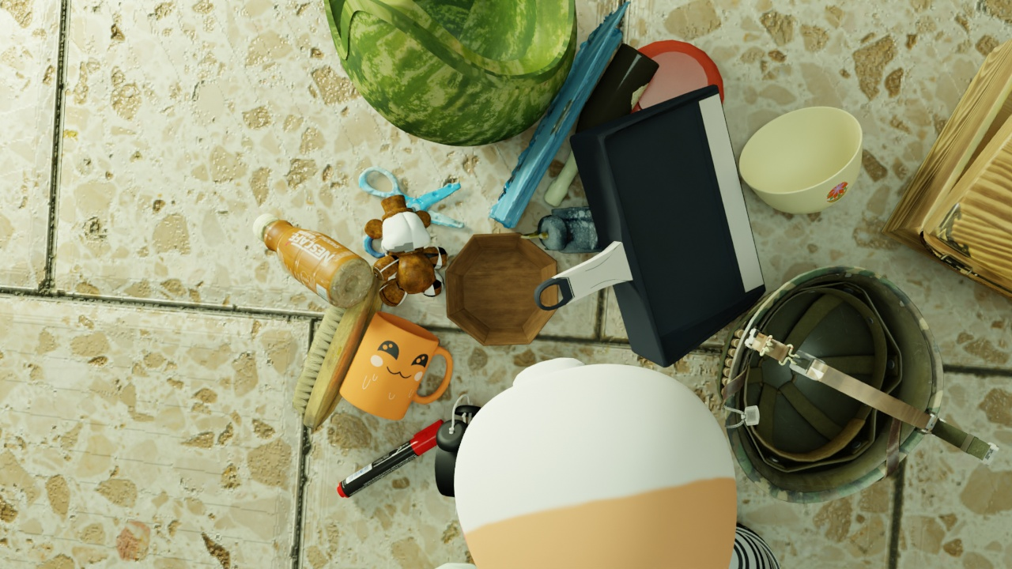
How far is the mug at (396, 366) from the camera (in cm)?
80.9
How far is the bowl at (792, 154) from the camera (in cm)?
75.1
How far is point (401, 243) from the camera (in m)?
0.766
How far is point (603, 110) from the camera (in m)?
0.755
